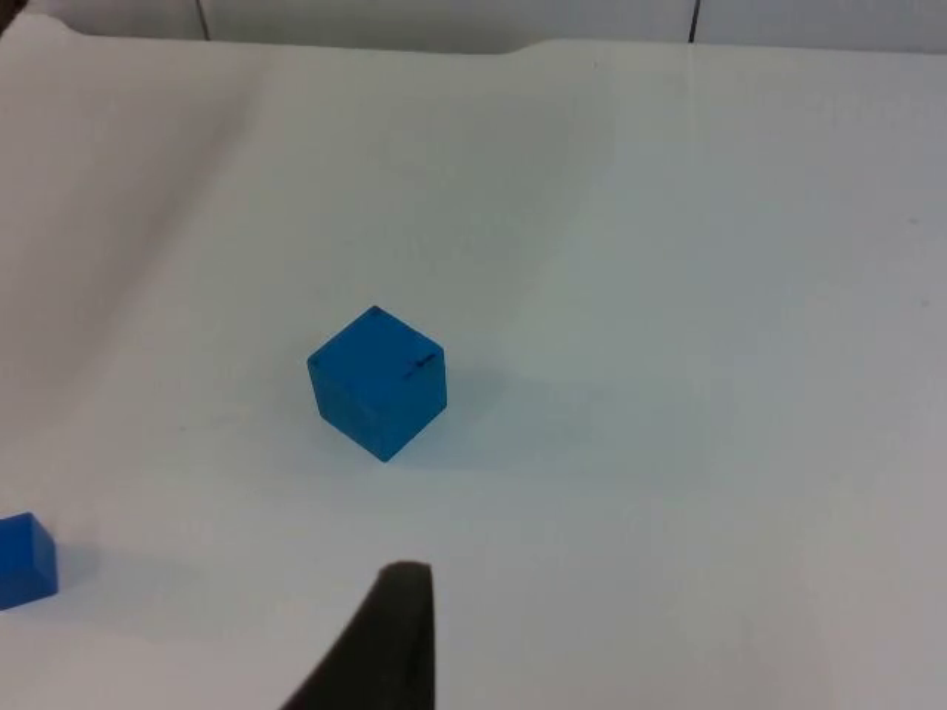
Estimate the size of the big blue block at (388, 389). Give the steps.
Actual span ≈ 6.7 cm
Edge pixels: (337, 335), (424, 427)
Apparent span = √((424 − 337)² + (427 − 335)²) = 127 px
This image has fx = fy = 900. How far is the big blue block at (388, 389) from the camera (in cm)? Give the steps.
Distance from the camera = focal length × actual span ÷ apparent span = 900 × 6.7 ÷ 127 = 47.5 cm
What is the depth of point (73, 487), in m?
0.46
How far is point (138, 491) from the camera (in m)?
0.46
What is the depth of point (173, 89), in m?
0.69
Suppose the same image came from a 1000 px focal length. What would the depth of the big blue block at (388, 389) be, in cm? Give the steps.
Distance from the camera = focal length × actual span ÷ apparent span = 1000 × 6.7 ÷ 127 = 52.8 cm
